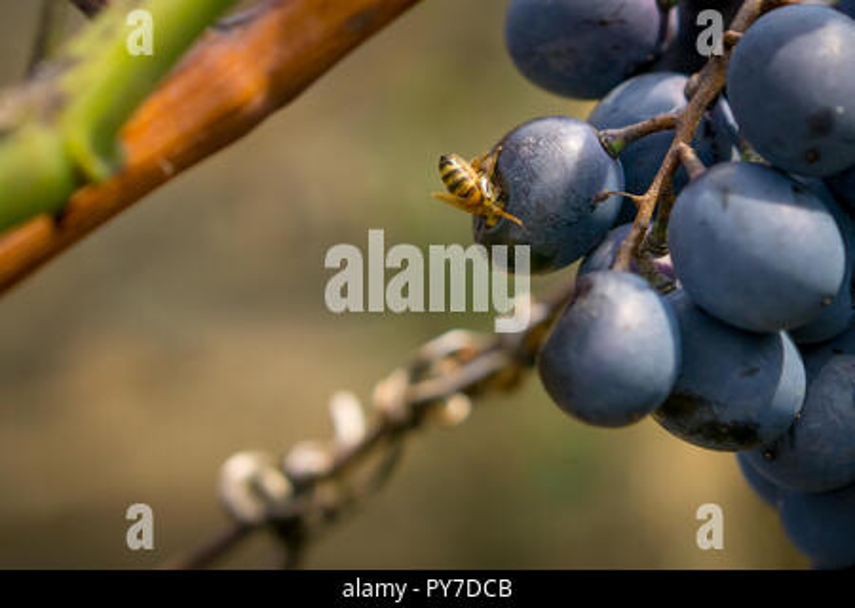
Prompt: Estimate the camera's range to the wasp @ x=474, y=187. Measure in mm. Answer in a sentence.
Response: Along the camera's viewing axis, the wasp @ x=474, y=187 is 144 mm out.

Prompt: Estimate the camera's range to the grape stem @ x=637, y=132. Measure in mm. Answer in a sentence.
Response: Along the camera's viewing axis, the grape stem @ x=637, y=132 is 142 mm out.

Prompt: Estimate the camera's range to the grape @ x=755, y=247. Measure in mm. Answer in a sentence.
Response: Along the camera's viewing axis, the grape @ x=755, y=247 is 129 mm out.

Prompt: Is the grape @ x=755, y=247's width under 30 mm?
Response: Yes

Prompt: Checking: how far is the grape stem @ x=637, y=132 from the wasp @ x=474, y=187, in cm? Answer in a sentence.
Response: The segment joining the grape stem @ x=637, y=132 and the wasp @ x=474, y=187 has a length of 1.7 cm.

